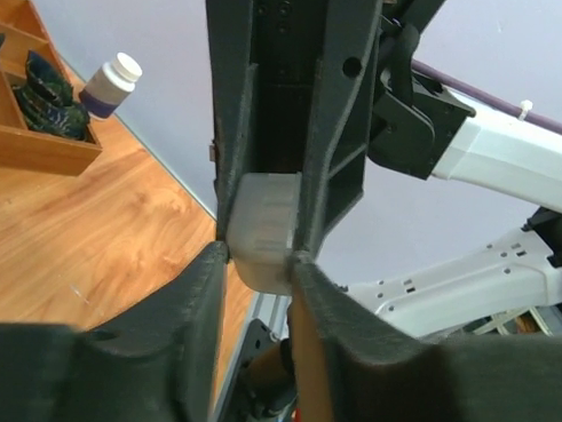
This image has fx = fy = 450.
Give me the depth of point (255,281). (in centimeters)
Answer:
About 15.3 centimeters
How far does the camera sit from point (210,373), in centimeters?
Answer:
About 11.2 centimeters
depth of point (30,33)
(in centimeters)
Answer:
About 53.9 centimeters
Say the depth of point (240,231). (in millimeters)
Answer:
About 148 millimeters
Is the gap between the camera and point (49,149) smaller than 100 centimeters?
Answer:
Yes
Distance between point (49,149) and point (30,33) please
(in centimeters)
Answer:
About 21.1 centimeters
